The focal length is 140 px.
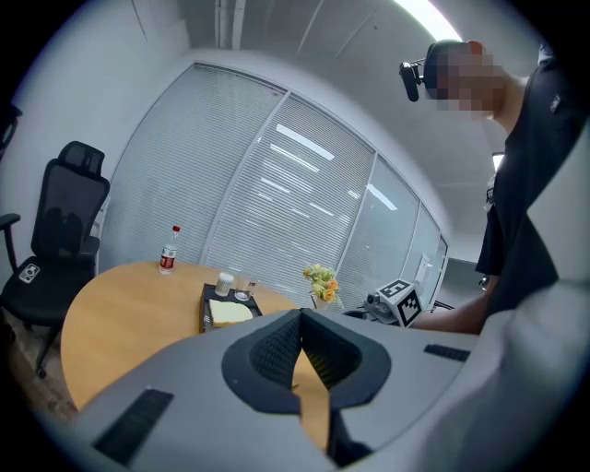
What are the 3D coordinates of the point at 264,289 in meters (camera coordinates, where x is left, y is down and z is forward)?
(0.218, 0.357, 0.893)

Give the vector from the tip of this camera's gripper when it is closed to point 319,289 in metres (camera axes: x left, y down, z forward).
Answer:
(-0.073, 0.132, 0.358)

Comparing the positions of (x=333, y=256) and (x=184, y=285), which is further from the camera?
(x=333, y=256)

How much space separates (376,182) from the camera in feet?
4.361

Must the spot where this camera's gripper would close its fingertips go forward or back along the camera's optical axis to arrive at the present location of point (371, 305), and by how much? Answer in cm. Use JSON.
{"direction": "forward", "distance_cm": 13.4}

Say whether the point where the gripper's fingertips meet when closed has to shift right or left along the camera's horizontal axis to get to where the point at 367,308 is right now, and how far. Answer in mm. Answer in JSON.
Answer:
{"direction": "right", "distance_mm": 137}

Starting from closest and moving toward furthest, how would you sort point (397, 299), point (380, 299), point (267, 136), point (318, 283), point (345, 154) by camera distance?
point (397, 299) < point (380, 299) < point (318, 283) < point (267, 136) < point (345, 154)

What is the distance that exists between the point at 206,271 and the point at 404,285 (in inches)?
36.69

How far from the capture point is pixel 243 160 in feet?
3.029

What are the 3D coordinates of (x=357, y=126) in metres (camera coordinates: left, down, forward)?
(-0.669, -1.220, 1.224)

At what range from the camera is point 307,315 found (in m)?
0.098

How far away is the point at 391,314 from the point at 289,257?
3.069 ft

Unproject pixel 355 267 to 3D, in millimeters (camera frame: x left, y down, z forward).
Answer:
(-596, 311, 1331)

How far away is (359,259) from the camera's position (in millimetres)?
1334

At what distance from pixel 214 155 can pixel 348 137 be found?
1.241 m

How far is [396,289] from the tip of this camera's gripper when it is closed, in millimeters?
220

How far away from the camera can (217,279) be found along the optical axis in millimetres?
711

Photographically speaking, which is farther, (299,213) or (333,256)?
(333,256)

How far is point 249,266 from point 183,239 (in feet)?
1.746

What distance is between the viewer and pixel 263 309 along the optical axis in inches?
25.15

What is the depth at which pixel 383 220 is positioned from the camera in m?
1.405

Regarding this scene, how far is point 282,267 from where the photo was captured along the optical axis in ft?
3.594

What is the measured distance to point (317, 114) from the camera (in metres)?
1.066

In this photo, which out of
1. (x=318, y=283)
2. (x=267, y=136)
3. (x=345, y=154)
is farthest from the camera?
(x=345, y=154)

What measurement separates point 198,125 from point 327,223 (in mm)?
1350

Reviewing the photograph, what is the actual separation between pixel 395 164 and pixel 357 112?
2.624ft

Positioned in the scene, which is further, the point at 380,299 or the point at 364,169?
the point at 364,169
